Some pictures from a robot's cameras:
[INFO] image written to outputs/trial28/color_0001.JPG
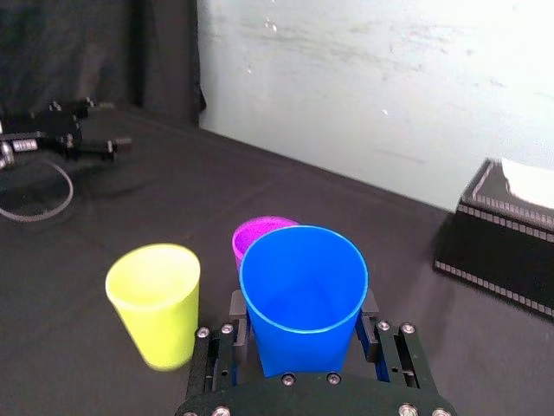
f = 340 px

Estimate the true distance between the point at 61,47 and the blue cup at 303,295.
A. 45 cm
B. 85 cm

B

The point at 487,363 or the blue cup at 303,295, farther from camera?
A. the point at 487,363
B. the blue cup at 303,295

A

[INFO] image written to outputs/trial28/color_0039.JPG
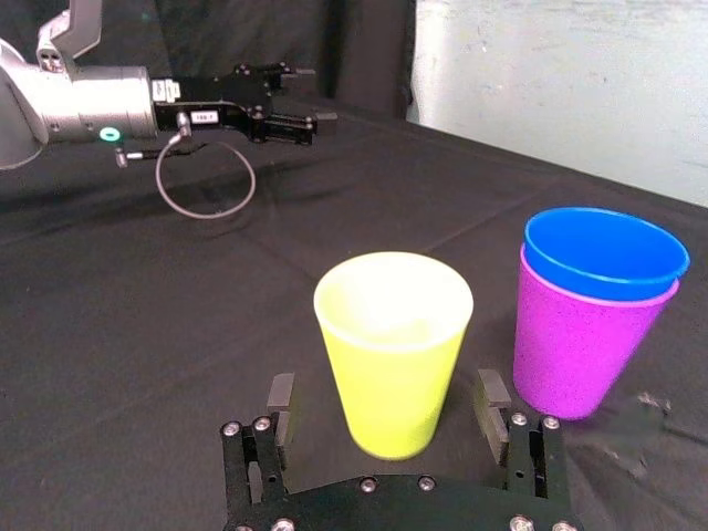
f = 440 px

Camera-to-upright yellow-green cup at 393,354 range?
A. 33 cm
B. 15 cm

B

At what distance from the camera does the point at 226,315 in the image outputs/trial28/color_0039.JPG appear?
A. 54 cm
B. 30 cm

B

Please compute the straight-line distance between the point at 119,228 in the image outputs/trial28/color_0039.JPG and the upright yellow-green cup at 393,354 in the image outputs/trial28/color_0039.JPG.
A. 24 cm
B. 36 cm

B

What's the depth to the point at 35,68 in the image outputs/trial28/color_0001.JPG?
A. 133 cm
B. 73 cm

B

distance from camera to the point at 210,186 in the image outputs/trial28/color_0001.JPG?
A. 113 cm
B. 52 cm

B

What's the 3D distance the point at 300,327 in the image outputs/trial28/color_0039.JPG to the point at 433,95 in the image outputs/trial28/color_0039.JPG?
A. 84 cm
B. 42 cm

A

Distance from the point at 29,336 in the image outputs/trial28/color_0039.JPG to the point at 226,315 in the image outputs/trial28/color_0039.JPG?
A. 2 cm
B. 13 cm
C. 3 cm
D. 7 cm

B

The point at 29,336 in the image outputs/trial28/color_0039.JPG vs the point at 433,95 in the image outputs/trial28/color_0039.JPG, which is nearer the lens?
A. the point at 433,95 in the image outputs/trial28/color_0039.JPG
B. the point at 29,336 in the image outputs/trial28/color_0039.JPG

B

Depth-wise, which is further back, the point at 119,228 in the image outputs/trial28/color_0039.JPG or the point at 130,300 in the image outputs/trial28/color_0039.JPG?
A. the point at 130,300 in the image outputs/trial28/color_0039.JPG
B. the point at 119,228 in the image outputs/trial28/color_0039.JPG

B

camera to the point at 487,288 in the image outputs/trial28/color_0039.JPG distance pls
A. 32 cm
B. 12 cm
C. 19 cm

A

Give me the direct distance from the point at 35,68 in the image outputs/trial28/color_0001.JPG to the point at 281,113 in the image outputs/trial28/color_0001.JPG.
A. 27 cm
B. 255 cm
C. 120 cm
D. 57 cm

D

